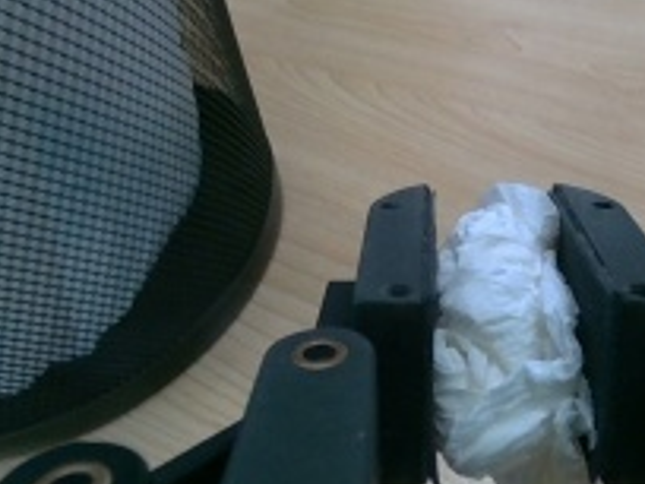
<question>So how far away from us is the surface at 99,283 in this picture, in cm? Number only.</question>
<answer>25.7</answer>
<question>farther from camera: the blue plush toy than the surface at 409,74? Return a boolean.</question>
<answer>blue plush toy not visible</answer>
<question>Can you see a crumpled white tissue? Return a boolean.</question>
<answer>true</answer>
